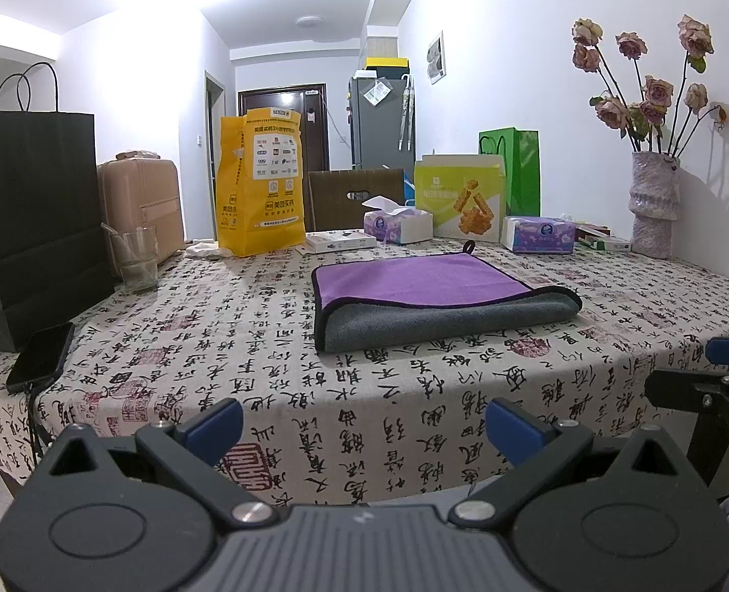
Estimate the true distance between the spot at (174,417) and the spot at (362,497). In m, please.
0.174 m.

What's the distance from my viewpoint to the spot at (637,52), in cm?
47.7 cm.

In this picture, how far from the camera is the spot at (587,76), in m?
0.934 m.

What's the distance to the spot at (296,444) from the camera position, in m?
0.281 m.

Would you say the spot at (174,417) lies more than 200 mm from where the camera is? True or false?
True.

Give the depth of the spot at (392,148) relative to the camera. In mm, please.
3345 mm.

